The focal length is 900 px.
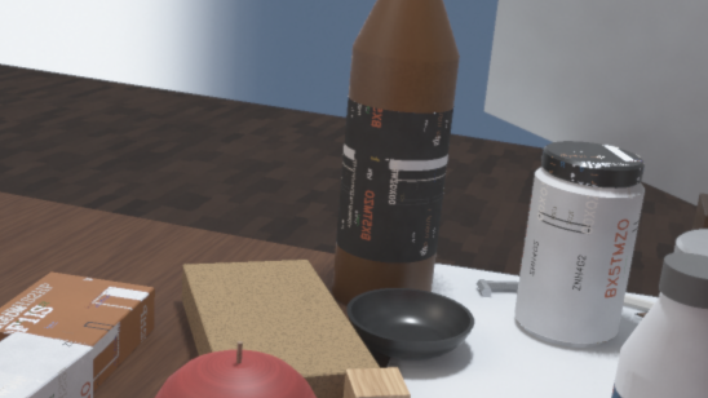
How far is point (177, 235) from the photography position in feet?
2.547

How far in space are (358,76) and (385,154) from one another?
0.056 metres

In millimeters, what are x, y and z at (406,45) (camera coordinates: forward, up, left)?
(600, 102, -35)

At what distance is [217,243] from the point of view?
767 millimetres

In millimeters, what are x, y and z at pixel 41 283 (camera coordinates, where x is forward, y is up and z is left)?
(590, -54, 198)

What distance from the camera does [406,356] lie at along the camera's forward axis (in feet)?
1.873

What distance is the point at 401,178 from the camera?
24.58 inches

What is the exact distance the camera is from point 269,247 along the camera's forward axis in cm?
76.8

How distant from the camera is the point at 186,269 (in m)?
0.634

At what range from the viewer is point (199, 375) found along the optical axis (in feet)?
1.342

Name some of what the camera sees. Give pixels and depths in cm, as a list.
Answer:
- hex key [496,287]: 70.7 cm
- box [275,321]: 56.7 cm
- bottle [398,115]: 61.1 cm

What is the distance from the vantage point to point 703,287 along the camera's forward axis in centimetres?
35.6
